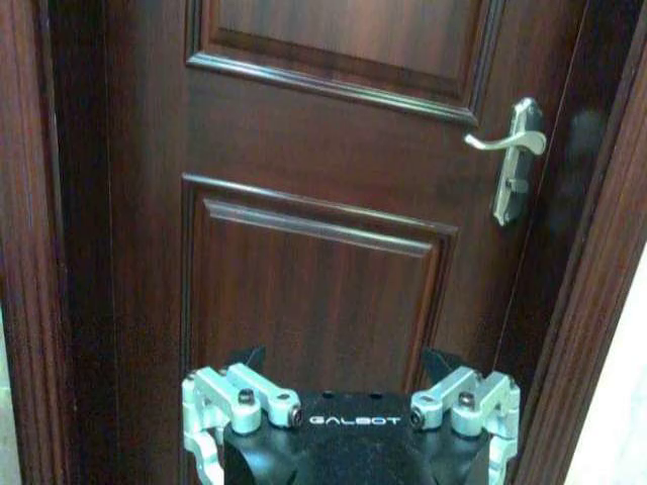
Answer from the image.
- the door located at (x=324, y=254) z-depth (meters): 0.558
- the spot at (x=120, y=463) z-depth (meters): 0.647
- the spot at (x=332, y=113) z-depth (meters): 0.505
- the silver lever handle located at (x=511, y=152) z-depth (meters): 0.504
- the spot at (x=453, y=416) z-depth (meters): 0.137
- the spot at (x=69, y=253) z-depth (meters): 0.448
- the spot at (x=532, y=337) to the door located at (x=324, y=254) straight line (meters): 0.342
- measured distance the silver lever handle located at (x=511, y=152) to the spot at (x=69, y=253) (meters): 0.651
